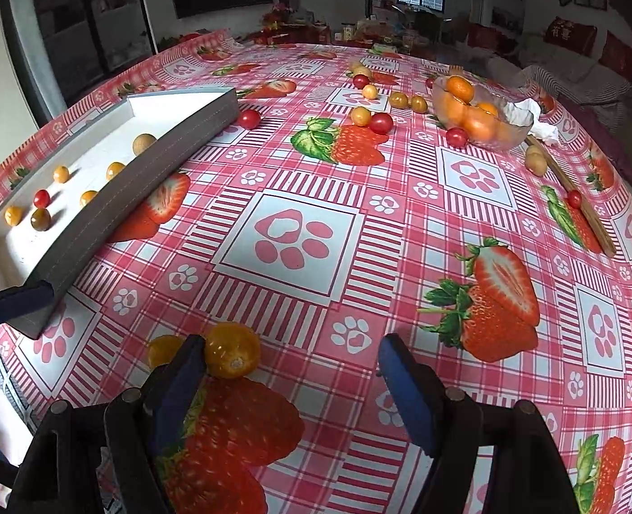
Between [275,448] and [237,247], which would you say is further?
[237,247]

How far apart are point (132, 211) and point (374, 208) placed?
0.581 feet

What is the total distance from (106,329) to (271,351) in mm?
98

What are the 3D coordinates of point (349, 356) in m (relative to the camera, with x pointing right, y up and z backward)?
(0.016, -0.045, -0.119)

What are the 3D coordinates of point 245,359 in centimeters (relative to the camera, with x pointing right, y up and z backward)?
(-2.8, -4.1, -10.3)

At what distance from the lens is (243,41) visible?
2.112 metres

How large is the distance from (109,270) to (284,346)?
127mm

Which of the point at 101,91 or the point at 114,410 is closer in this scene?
the point at 114,410

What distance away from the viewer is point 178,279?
0.468 feet

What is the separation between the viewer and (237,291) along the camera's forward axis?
0.138 meters

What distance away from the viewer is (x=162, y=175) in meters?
0.193

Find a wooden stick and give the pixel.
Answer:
(569, 184)

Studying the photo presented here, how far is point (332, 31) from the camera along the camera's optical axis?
3088 millimetres

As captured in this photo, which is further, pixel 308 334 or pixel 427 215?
pixel 427 215

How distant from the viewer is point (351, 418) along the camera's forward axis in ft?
0.334

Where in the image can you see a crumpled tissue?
(529, 114)

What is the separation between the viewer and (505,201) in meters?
0.189

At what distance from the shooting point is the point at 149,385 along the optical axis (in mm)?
71

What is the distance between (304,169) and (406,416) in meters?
0.175
